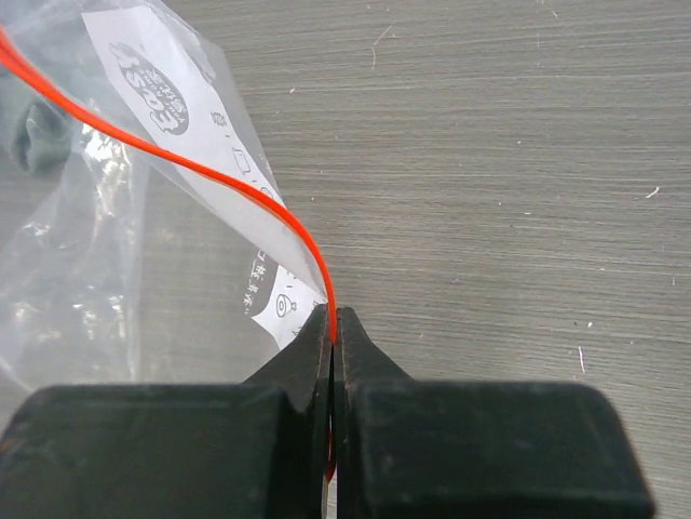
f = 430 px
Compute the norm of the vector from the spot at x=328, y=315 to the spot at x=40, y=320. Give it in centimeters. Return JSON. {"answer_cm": 37.2}
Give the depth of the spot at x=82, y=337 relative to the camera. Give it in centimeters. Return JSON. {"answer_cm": 37.1}
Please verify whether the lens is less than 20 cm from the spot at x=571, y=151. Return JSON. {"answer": false}
